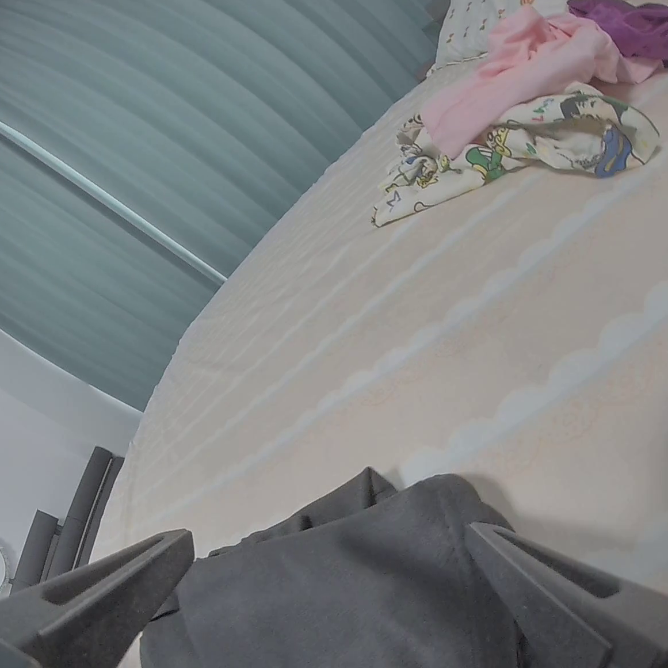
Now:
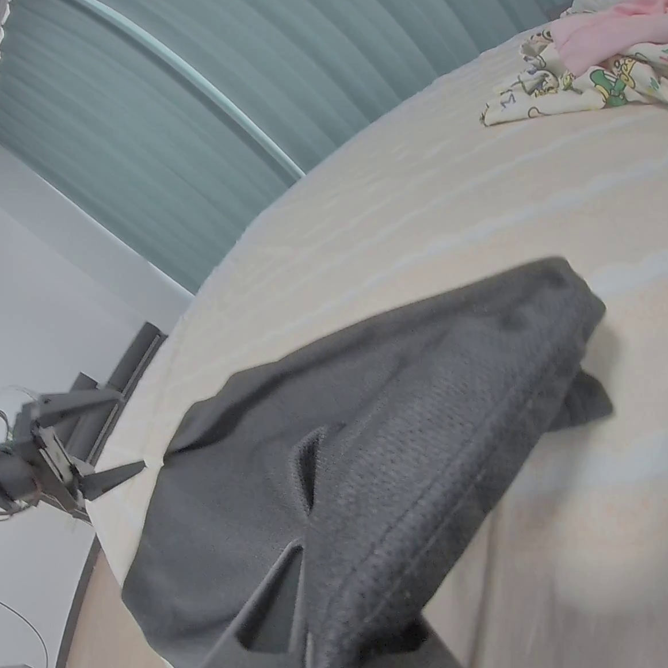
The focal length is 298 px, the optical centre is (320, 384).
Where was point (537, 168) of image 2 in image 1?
[432, 276]
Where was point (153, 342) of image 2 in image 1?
[107, 466]
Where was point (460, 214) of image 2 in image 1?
[369, 341]
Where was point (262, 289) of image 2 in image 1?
[204, 421]
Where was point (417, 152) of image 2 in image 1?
[321, 260]
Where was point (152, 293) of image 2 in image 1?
[97, 417]
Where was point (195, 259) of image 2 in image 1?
[135, 375]
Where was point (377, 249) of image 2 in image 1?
[301, 384]
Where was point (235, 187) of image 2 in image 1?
[162, 300]
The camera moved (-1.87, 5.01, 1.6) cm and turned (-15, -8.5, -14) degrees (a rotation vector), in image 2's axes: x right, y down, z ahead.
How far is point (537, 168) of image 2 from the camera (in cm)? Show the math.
Same point in image 1: (432, 276)
Lens distortion: too large to triangulate
Depth ≈ 15.5 cm
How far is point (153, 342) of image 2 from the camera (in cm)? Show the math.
Same point in image 1: (107, 466)
Lens distortion: too large to triangulate
Depth ≈ 225.6 cm
